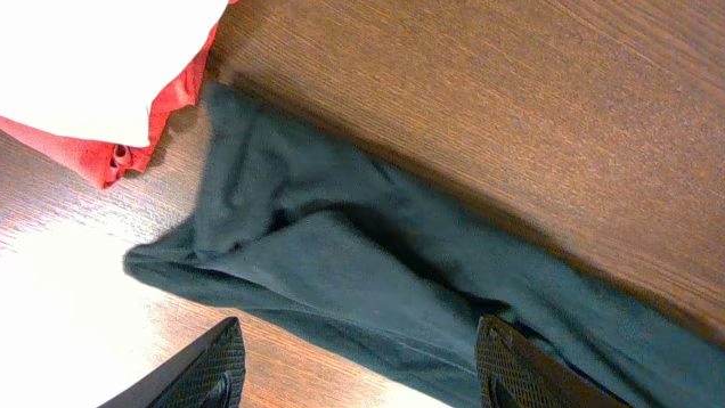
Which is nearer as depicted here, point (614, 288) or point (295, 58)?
point (295, 58)

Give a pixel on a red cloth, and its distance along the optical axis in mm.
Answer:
(156, 125), 286 mm

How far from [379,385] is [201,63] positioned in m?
0.307

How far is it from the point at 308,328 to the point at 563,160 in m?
0.253

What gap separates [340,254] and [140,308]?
0.187 m

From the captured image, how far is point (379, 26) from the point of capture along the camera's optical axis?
0.921 feet

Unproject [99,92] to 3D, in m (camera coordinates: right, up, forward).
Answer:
(-0.174, 0.074, 0.243)

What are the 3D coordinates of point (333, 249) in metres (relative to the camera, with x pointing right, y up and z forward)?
(-0.023, -0.035, 0.288)

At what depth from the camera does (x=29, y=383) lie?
1.100 feet

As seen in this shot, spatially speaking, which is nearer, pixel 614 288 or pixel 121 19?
pixel 121 19

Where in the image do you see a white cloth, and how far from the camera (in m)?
(88, 56), 0.235 m

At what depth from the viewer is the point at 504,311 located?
307mm

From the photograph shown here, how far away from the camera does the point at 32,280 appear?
1.043 ft

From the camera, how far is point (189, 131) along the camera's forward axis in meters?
0.295

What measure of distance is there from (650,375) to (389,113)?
317mm

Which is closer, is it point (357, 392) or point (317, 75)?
point (317, 75)

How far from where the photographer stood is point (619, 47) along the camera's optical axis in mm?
281

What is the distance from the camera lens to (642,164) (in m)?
0.296

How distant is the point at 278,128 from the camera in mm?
287
